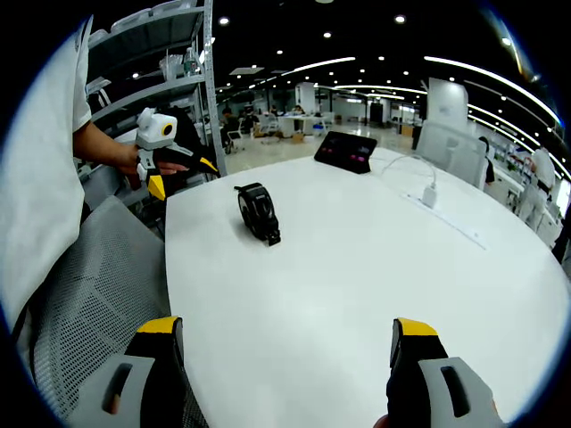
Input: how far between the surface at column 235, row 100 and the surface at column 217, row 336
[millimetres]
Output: ~6250 mm
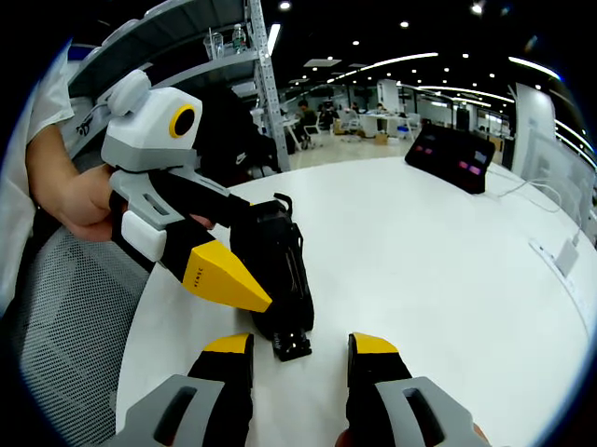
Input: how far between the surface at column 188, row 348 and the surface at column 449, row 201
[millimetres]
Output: ~425 mm
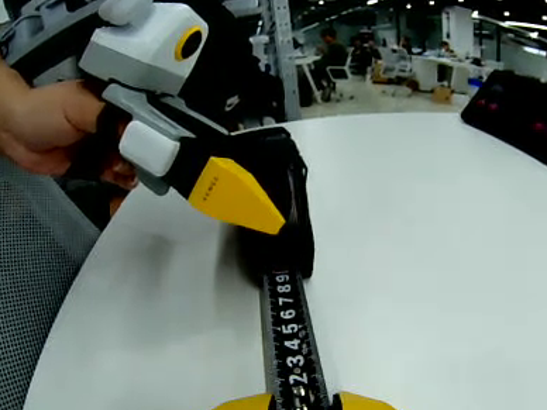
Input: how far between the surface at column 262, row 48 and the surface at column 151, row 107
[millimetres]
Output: ~1097 mm
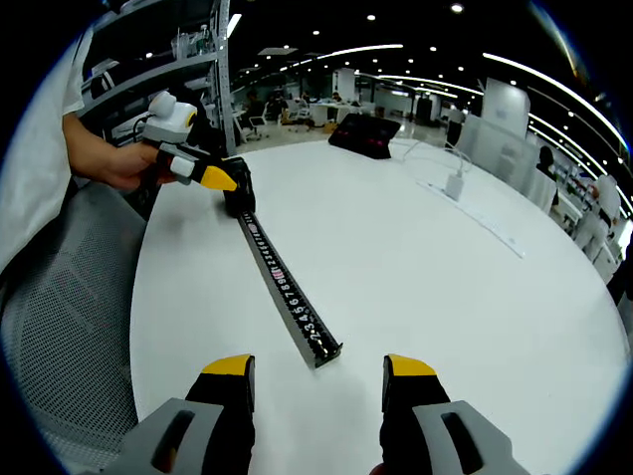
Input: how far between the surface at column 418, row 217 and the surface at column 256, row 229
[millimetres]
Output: ~244 mm
